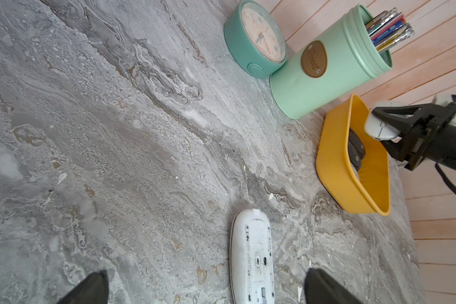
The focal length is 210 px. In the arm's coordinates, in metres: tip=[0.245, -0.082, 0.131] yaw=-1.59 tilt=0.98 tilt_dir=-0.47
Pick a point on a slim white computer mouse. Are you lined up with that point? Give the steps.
Slim white computer mouse: at (252, 266)
Spot straight below the gripper: (132, 262)
Error right in the picture: about 0.123 m
Error up in the picture: about -0.007 m
Picture right, in the arm's axes = (cos(yaw), sin(yaw)) = (cos(-1.59), sin(-1.59)) = (-0.019, -1.000)
Picture up, in the arm's axes = (-sin(yaw), cos(yaw)) = (1.000, -0.019)
Move = error right * picture right + error up * picture up = 0.123 * (-0.019, -1.000) + (-0.007) * (1.000, -0.019) = (-0.009, -0.123) m
New position = tip + move = (0.245, -0.082) + (-0.009, -0.123) = (0.236, -0.205) m
Length of the move = sqrt((-0.009)^2 + (-0.123)^2) = 0.123 m
Lined up (within 0.02 m)? 0.123 >= 0.02, so no
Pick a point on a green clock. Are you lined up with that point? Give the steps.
Green clock: at (254, 39)
Spot straight below the gripper: (132, 262)
Error right in the picture: about 0.144 m
Error up in the picture: about 0.311 m
Picture right, in the arm's axes = (cos(yaw), sin(yaw)) = (cos(-1.59), sin(-1.59)) = (-0.019, -1.000)
Picture up, in the arm's axes = (-sin(yaw), cos(yaw)) = (1.000, -0.019)
Move = error right * picture right + error up * picture up = 0.144 * (-0.019, -1.000) + 0.311 * (1.000, -0.019) = (0.308, -0.150) m
New position = tip + move = (0.245, -0.082) + (0.308, -0.150) = (0.553, -0.232) m
Length of the move = sqrt(0.308^2 + (-0.150)^2) = 0.343 m
Lined up (within 0.02 m)? 0.343 >= 0.02, so no
